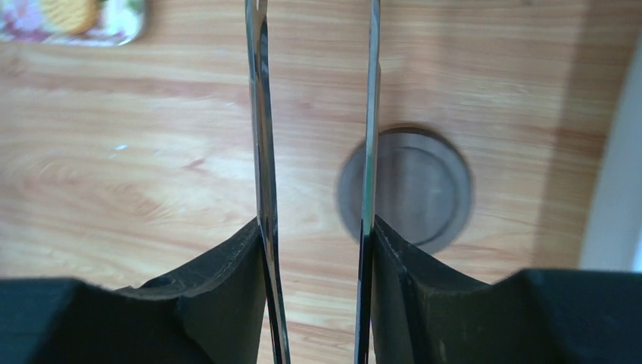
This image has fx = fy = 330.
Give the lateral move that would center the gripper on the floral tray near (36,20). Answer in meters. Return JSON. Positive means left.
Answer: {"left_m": 0.235}
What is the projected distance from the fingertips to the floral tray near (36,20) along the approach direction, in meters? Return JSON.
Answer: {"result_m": 0.198}
